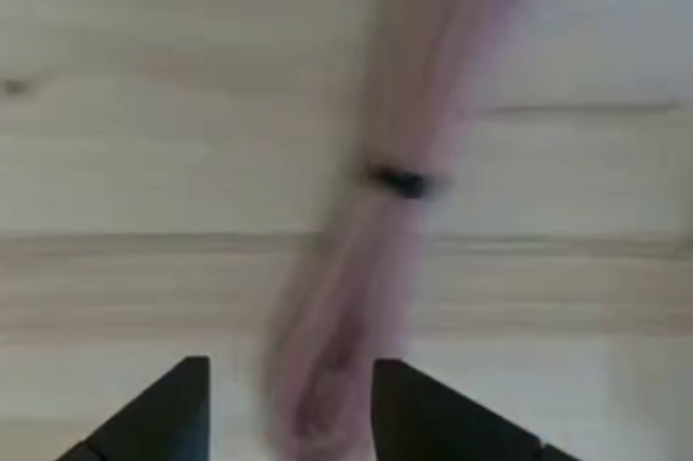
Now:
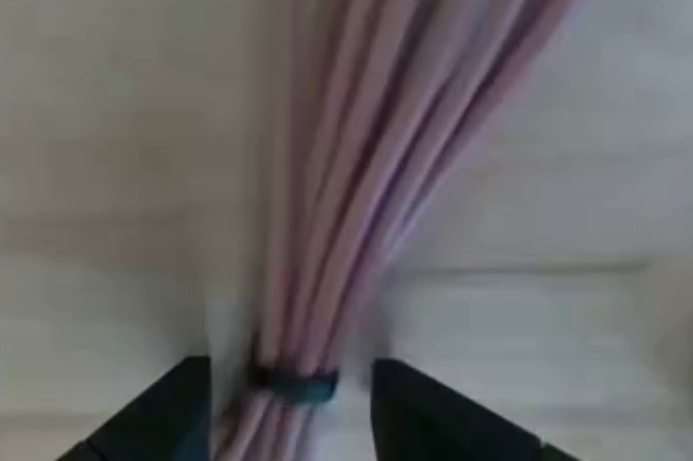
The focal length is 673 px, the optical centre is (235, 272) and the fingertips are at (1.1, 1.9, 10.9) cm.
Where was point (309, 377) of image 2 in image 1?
[416, 183]
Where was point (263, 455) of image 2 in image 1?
[365, 259]
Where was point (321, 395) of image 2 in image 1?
[425, 194]
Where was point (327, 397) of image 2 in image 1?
[431, 198]
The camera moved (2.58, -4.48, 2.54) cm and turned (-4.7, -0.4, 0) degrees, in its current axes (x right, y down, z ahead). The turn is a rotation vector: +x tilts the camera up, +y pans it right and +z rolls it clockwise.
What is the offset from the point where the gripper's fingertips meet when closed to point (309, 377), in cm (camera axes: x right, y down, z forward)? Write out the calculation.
In image 1: (416, 183)
Lens distortion: small
With the camera's turn undone = (416, 183) rotated by (4.7, 0.4, 0) degrees = (424, 126)
Disparity in y = 126 - 377 = -251 px
Pixels from centre = 126 - 272 = -146 px
Depth = (focal length * move down - pixels from centre * move ahead) / disparity = (673 * (-4.48) - (-146) * 2.54) / (-251) = (-3015.04 - (-370.84)) / (-251) = -2644.2 / (-251) = 10.5 cm
Right of the camera = (x - centre x) * depth / focal length = (309 - 235) * 10.5 / 673 = 1.2 cm
Down from the camera = (y - centre y) * depth / focal length = (377 - 272) * 10.5 / 673 = 1.6 cm
From the fingertips = (right, down, depth) - fingertips = (1.2, 1.6, 10.5) - (1.1, 1.9, 10.9) = (0.1, -0.3, -0.4) cm
Would closing now pinch that exact spot? yes
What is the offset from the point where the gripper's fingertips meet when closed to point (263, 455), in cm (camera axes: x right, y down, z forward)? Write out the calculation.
In image 1: (365, 259)
Lens distortion: small
With the camera's turn undone = (365, 259) rotated by (4.7, 0.4, 0) degrees = (371, 204)
Disparity in y = 204 - 455 = -251 px
Pixels from centre = 204 - 272 = -68 px
Depth = (focal length * move down - pixels from centre * move ahead) / disparity = (673 * (-4.48) - (-68) * 2.54) / (-251) = (-3015.04 - (-172.72)) / (-251) = -2842.32 / (-251) = 11.3 cm
Right of the camera = (x - centre x) * depth / focal length = (263 - 235) * 11.3 / 673 = 0.5 cm
Down from the camera = (y - centre y) * depth / focal length = (455 - 272) * 11.3 / 673 = 3.1 cm
From the fingertips = (right, down, depth) - fingertips = (0.5, 3.1, 11.3) - (1.1, 1.9, 10.9) = (-0.6, 1.2, 0.4) cm
Would closing now pinch that exact spot? maybe
